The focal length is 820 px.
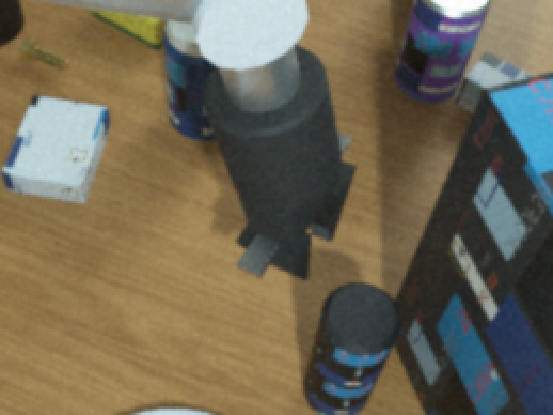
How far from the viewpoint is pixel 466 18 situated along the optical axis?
720 millimetres

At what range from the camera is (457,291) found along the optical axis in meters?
0.528

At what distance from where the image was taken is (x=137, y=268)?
0.694m

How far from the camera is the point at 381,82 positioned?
2.721 ft
